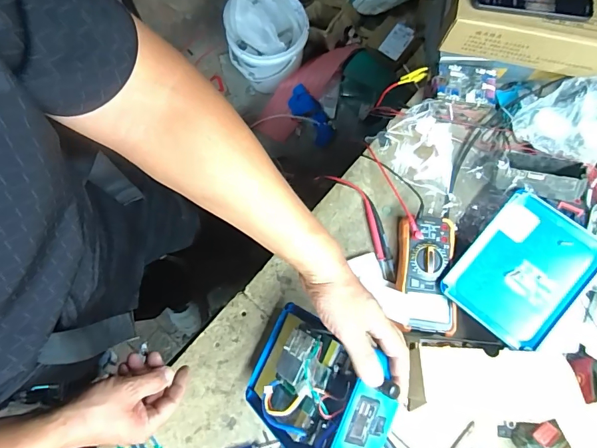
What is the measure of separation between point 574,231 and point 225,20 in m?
1.070

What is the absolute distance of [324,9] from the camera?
4.693 ft

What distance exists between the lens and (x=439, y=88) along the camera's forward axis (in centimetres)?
63.3

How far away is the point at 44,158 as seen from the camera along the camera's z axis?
0.797ft

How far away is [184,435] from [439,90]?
2.152ft

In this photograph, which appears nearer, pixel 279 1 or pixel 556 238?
pixel 556 238

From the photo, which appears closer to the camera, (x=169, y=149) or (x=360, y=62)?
(x=169, y=149)

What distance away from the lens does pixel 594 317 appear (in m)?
0.588

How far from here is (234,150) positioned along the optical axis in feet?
1.041

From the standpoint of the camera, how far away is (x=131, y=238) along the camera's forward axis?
56.4 centimetres

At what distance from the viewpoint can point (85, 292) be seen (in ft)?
1.295

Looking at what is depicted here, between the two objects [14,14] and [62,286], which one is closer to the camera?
[14,14]

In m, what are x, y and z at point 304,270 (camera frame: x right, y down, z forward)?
(0.006, 0.048, 0.416)

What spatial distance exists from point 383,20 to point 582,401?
1.248m

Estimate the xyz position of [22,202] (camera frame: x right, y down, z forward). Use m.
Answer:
(-0.175, -0.013, 0.242)

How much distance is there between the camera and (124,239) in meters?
0.544

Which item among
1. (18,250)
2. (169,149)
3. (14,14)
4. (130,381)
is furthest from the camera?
(130,381)

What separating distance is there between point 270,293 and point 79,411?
0.299 metres

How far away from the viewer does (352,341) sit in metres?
0.415

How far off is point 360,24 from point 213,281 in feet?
3.413

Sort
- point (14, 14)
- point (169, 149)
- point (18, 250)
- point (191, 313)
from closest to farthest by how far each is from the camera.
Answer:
point (14, 14) → point (18, 250) → point (169, 149) → point (191, 313)

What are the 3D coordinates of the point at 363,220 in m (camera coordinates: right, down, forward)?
(0.105, -0.006, 0.658)

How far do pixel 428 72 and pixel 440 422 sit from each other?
0.555m
